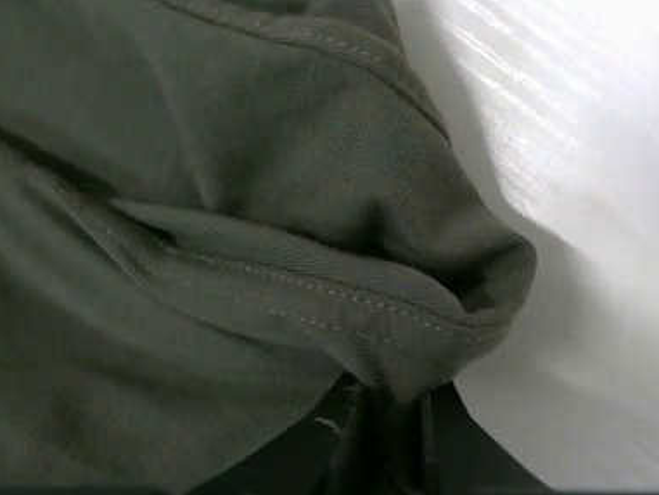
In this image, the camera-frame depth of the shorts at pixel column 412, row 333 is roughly 12.1 cm.
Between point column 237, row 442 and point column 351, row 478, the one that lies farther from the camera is point column 237, row 442.
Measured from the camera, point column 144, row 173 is 15.6 cm away.
